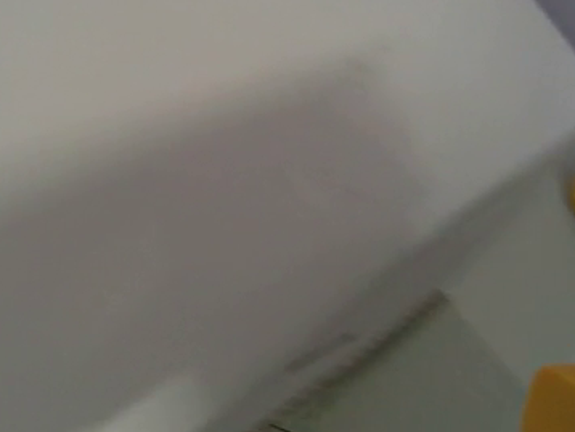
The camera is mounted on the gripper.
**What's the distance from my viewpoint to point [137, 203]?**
262 millimeters

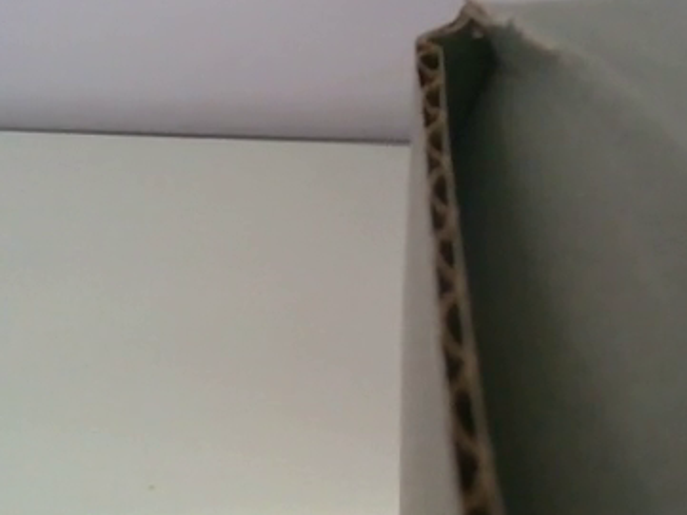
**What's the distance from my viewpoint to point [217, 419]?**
372 millimeters

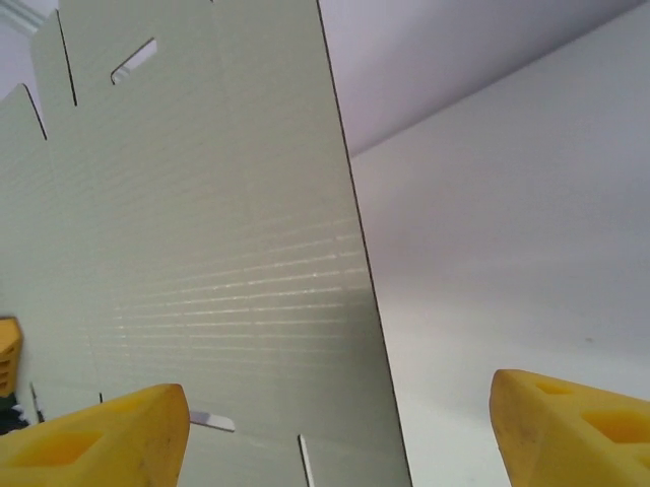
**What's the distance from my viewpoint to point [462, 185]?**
452 millimeters

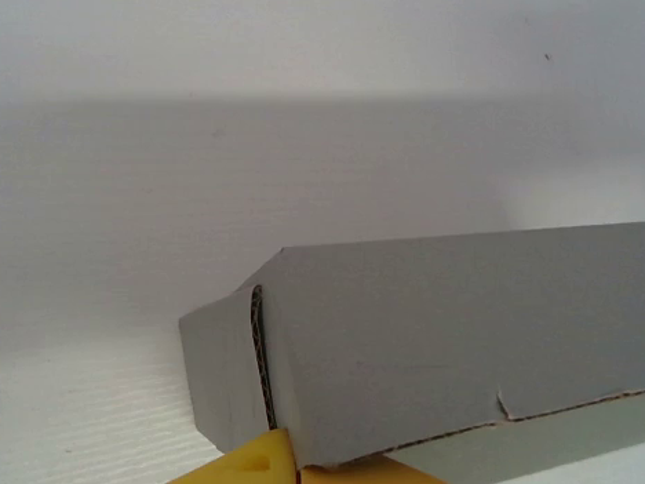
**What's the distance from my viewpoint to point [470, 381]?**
85 millimeters

